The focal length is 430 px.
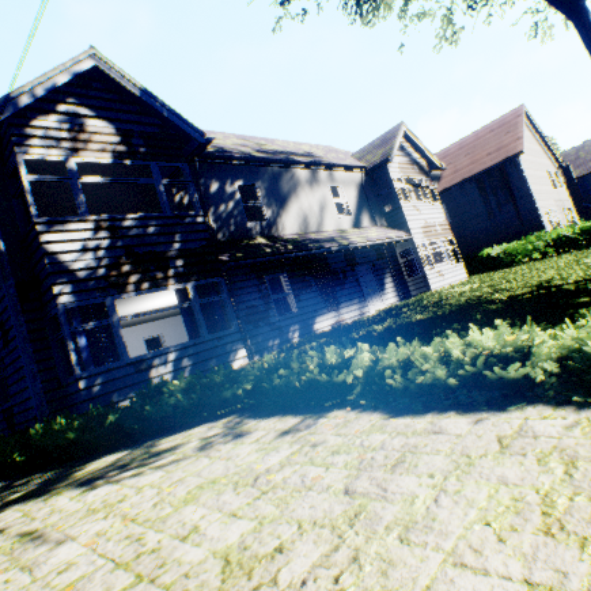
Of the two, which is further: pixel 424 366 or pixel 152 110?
pixel 152 110

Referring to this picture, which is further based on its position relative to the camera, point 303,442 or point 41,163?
point 41,163

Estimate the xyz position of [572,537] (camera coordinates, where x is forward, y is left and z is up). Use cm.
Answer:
(218, -144, -125)

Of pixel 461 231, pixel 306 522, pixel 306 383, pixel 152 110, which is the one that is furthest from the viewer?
pixel 461 231

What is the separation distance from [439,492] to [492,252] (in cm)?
2588

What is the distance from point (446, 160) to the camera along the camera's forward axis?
34326 mm

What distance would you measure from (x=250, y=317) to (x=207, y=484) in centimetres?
992

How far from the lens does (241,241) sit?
14.7 m

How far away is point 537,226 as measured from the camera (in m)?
27.4

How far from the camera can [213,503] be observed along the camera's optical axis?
4043 mm

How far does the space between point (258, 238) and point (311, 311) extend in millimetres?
3313

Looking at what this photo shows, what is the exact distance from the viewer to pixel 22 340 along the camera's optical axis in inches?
409

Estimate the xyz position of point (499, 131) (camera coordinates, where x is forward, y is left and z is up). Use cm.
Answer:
(3097, -1565, 1262)

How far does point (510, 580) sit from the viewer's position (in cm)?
205

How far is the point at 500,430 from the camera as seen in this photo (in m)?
3.68

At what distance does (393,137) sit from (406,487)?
804 inches

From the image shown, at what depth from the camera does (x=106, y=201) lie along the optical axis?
21.0 m

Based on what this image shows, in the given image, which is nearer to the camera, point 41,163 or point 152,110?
point 152,110

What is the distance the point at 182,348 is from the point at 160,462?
18.9 ft

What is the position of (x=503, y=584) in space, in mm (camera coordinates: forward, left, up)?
(2041, -994, -1367)

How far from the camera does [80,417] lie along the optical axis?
9.77 metres

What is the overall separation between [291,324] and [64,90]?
30.3 feet

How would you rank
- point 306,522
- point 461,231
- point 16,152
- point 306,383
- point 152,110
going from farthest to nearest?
point 461,231 → point 152,110 → point 16,152 → point 306,383 → point 306,522
